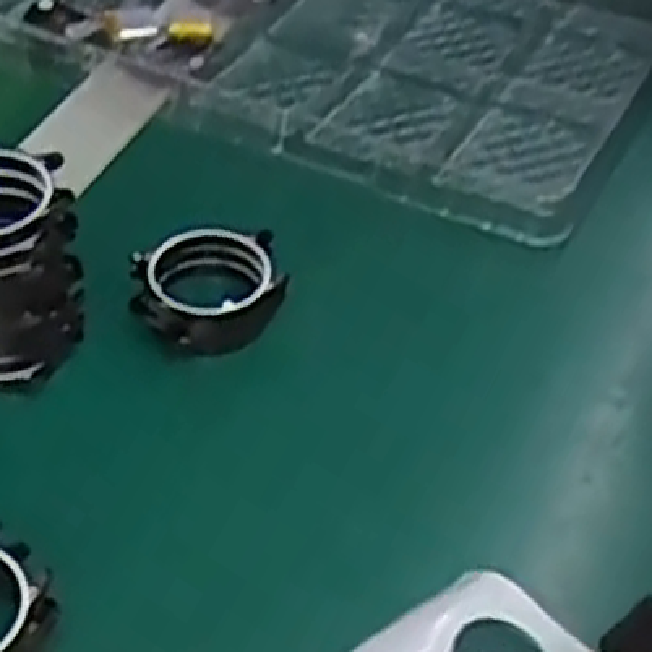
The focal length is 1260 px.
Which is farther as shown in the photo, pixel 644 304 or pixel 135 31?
pixel 135 31

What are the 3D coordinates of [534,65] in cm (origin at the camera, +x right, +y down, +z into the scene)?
(9.5, -11.9, 59.2)

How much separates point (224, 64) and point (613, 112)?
0.17 metres

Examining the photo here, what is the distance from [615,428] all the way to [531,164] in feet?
0.46

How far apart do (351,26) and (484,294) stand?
0.581 ft

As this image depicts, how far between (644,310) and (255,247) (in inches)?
6.06

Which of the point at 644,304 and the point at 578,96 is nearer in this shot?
the point at 644,304

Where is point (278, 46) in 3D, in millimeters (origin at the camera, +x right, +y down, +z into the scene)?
(-23, -132, 602)

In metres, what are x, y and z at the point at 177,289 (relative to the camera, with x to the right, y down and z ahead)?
(-0.059, -0.014, 0.500)

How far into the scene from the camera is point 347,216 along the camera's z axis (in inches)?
20.33

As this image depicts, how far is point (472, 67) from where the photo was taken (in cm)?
58.7

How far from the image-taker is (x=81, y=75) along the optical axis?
57.0 cm

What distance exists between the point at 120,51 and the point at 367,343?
190 millimetres

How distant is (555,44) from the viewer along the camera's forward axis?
60.9 cm

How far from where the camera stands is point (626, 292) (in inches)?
19.84

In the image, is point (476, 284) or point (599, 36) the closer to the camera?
point (476, 284)

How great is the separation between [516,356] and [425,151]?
0.358 feet

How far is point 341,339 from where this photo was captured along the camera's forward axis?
0.49 metres

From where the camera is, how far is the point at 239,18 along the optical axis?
0.61m

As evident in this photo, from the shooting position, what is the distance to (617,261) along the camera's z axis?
0.51m

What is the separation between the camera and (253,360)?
1.595ft
